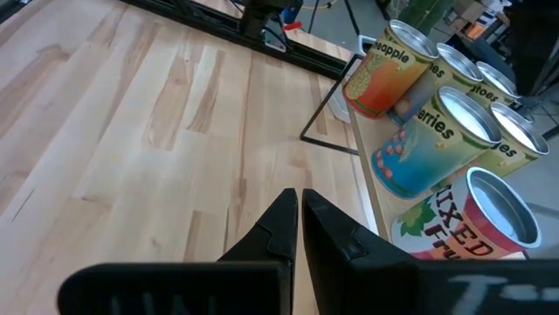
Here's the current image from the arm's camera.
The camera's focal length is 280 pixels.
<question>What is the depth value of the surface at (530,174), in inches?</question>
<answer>Estimated at 105.3 inches.</answer>
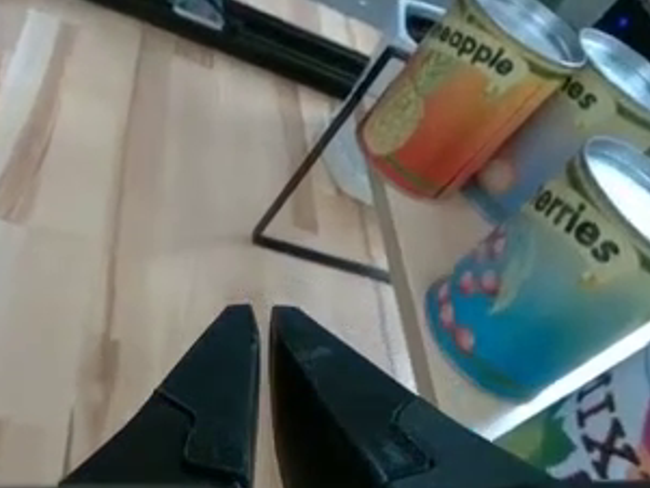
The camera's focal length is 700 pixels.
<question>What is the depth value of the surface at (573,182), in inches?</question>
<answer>Estimated at 10.9 inches.</answer>
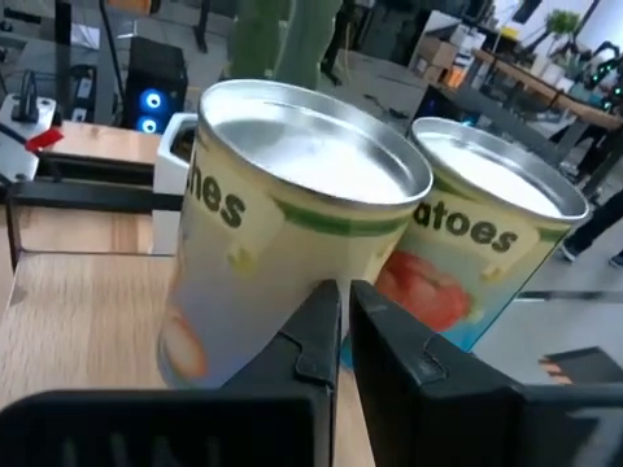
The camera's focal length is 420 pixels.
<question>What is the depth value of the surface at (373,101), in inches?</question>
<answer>Estimated at 144.4 inches.</answer>
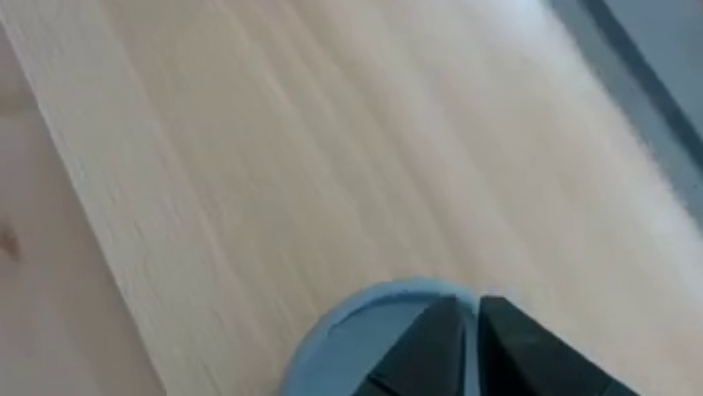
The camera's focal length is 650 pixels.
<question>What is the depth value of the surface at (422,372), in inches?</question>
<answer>Estimated at 3.0 inches.</answer>
